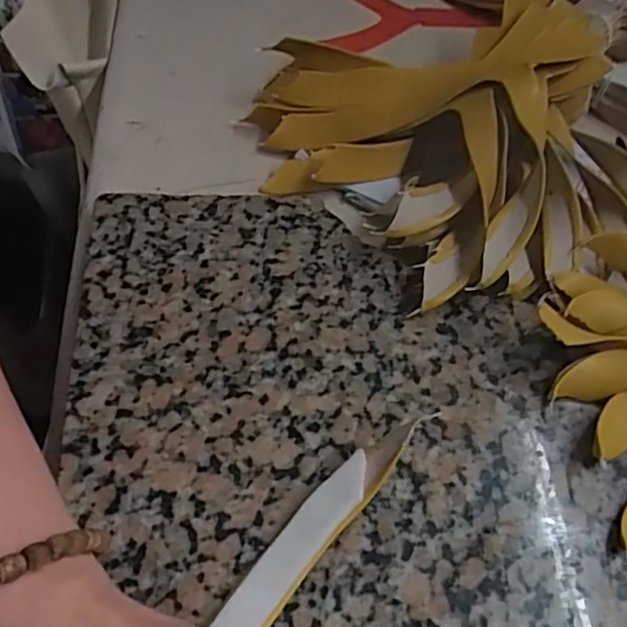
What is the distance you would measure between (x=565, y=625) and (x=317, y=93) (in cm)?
34.0

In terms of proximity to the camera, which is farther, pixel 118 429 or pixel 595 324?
pixel 595 324

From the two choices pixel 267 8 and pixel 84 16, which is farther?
pixel 267 8

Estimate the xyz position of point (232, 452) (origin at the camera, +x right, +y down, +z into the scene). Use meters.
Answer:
(-0.036, 0.062, 0.288)

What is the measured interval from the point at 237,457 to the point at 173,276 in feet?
0.362

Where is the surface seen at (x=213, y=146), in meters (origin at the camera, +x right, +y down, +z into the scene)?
(-0.069, -0.116, 0.452)

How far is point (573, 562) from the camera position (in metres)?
0.272

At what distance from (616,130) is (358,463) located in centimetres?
37.2

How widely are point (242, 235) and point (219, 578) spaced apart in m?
0.192

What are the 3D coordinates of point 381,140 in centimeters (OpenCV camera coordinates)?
(4.4, -11.3, 42.5)

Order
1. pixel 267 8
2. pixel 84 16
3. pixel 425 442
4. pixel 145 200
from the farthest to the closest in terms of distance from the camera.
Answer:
pixel 267 8, pixel 84 16, pixel 145 200, pixel 425 442

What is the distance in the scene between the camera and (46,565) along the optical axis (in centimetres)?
19.5

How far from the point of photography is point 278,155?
0.440 metres

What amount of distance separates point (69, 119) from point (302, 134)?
0.700 feet

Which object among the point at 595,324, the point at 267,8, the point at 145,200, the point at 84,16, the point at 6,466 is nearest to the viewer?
the point at 6,466

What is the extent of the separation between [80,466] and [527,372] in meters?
0.221

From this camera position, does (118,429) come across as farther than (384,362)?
No

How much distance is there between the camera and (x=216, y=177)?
1.387 ft

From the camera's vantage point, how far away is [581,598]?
0.263 meters

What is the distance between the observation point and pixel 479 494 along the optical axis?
0.945ft

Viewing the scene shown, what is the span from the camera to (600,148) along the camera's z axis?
1.408 feet

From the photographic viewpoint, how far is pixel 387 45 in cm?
58.3

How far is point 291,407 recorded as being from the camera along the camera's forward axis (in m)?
0.305
